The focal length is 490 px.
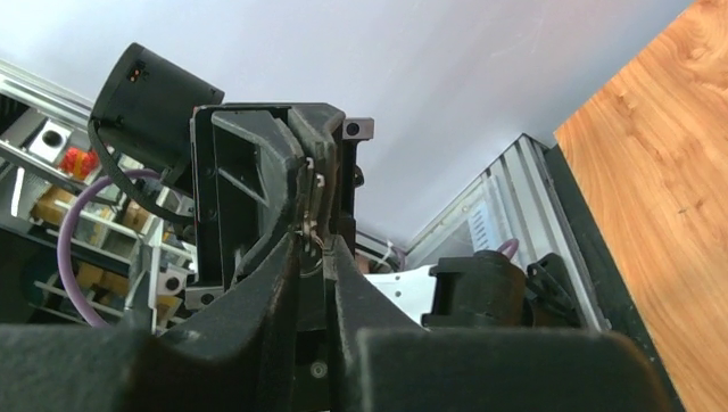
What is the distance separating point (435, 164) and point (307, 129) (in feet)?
1.986

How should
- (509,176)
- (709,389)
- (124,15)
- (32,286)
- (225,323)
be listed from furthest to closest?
(32,286), (509,176), (124,15), (709,389), (225,323)

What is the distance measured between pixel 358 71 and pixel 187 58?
0.229 metres

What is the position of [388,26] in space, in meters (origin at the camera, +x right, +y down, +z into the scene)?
(0.030, -0.220, 0.592)

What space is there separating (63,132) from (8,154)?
0.117 m

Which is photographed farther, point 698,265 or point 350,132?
point 698,265

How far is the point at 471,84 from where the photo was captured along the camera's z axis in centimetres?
64.4

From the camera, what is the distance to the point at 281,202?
0.462 feet

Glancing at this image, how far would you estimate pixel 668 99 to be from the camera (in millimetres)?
501

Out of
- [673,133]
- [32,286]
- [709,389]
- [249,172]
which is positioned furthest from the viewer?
[32,286]

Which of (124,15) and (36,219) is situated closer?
(124,15)

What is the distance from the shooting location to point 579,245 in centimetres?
54.6

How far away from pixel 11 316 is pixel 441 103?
4.865 meters

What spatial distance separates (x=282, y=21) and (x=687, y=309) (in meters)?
0.507

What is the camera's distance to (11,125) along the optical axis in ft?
13.276

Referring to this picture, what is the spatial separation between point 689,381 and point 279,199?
0.380 meters

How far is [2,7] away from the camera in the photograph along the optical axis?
0.581 metres

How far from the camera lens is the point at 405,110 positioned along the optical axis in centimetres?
67.4

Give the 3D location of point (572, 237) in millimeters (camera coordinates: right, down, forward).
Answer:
(230, 34, 556)

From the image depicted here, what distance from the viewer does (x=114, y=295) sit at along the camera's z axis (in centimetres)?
446.5

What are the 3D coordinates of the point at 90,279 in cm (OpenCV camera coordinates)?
(-251.6, 67.6, 437.0)

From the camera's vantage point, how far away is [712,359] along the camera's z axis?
0.374 meters
